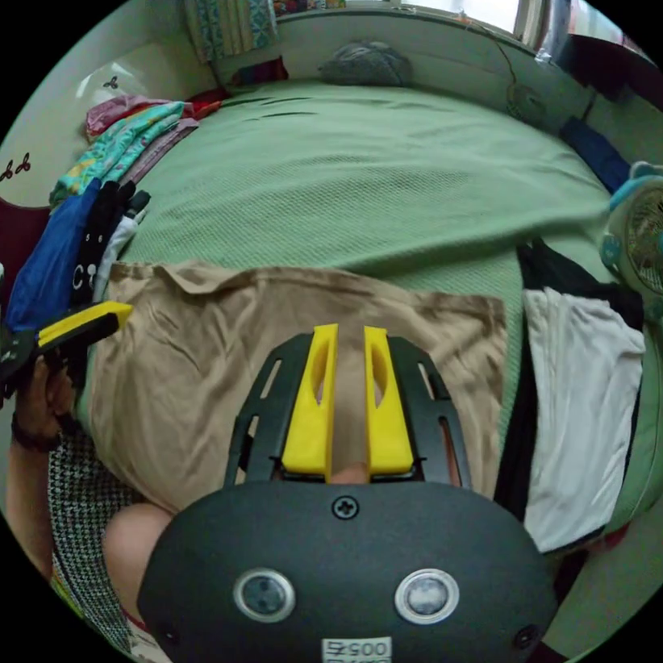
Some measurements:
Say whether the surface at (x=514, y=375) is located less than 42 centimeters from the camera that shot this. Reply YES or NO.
YES

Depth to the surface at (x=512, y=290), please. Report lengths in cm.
22.6 centimeters

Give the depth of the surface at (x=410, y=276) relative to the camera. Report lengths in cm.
25.0 centimeters

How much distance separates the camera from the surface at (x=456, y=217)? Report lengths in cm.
28.3 centimeters

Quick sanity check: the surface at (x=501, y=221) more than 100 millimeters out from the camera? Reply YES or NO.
YES

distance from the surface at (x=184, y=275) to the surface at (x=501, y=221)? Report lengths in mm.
472 millimeters

